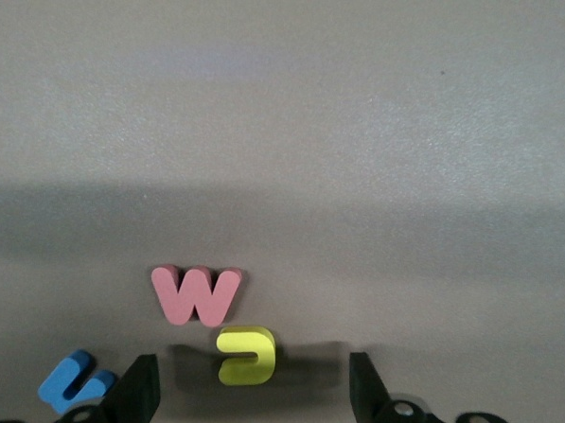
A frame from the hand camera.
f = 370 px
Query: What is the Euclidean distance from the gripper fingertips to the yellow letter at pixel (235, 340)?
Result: 2.0 cm
